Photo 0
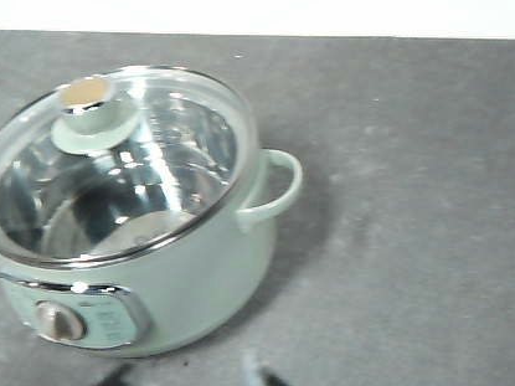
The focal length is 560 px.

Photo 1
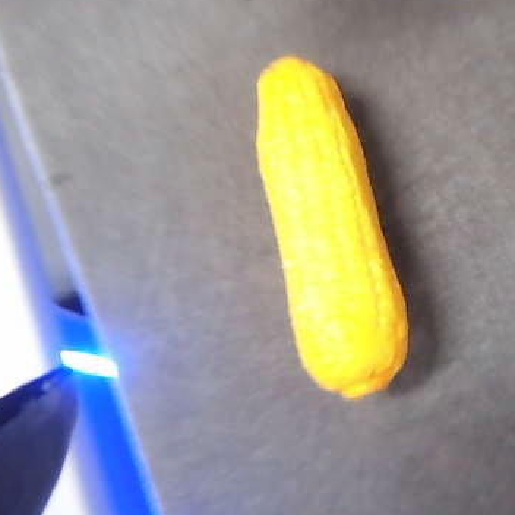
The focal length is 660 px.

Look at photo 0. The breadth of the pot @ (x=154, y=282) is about 24.4 cm.
